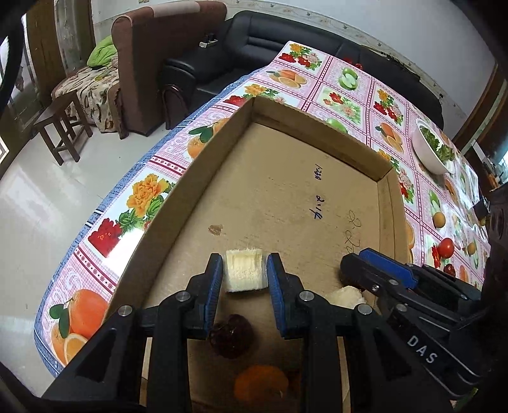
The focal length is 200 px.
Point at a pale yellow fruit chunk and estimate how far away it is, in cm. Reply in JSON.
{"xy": [244, 270], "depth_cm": 11.4}
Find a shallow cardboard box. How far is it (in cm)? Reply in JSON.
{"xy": [317, 130], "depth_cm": 21.1}
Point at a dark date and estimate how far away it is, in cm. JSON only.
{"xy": [231, 336], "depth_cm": 10.0}
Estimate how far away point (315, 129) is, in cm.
21.2
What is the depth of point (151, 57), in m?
0.799
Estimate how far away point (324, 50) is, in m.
0.924
